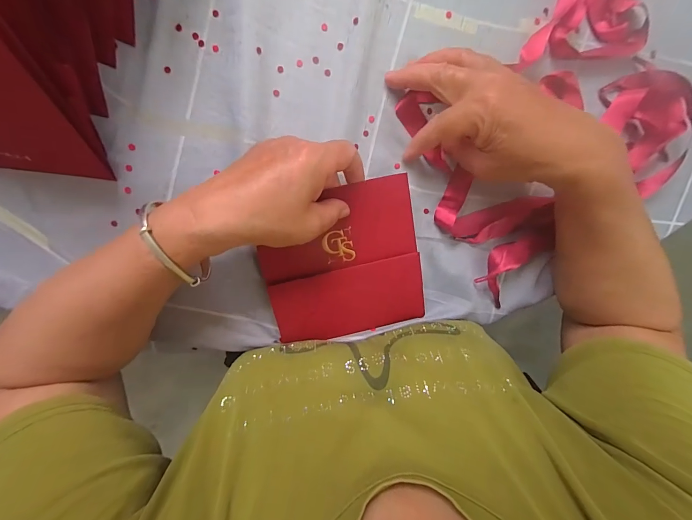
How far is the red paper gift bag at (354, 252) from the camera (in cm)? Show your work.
Edge pixels: (260, 273), (415, 239)
Real span ≈ 14.3 cm
Span in the image = √((415 - 260)² + (273 - 239)²) = 159 px
Focal length ≈ 330 px
Distance from the camera = focal length × real span / span in the image = 330 × 14.3 / 159 = 29.7 cm
